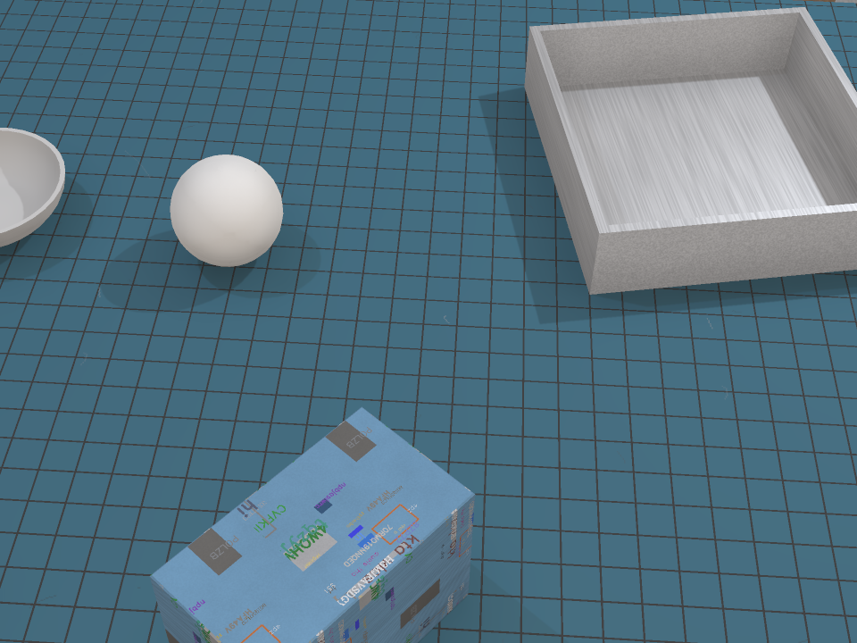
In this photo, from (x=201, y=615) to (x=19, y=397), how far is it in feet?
0.793

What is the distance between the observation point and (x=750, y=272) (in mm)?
748

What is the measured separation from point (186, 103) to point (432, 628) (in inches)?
17.29

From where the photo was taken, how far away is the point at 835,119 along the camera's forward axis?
2.686 feet

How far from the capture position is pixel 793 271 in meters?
0.753

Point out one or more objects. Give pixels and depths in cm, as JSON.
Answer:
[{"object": "ball", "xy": [226, 210], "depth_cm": 70.7}]

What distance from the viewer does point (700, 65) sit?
0.880m

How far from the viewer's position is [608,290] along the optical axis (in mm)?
742

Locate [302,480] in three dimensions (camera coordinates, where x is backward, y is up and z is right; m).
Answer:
(-0.544, -0.070, -0.056)

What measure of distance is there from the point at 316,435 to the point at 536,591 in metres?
0.148

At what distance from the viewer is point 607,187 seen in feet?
2.638

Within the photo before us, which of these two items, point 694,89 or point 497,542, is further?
point 694,89

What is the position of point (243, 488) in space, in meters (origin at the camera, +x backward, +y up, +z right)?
(-0.645, -0.087, -0.097)

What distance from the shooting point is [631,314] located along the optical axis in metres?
0.732

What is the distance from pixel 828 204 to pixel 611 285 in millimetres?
167

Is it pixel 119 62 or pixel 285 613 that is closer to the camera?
pixel 285 613

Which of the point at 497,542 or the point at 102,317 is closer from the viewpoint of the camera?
the point at 497,542

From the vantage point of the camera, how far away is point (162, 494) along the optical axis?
0.642m
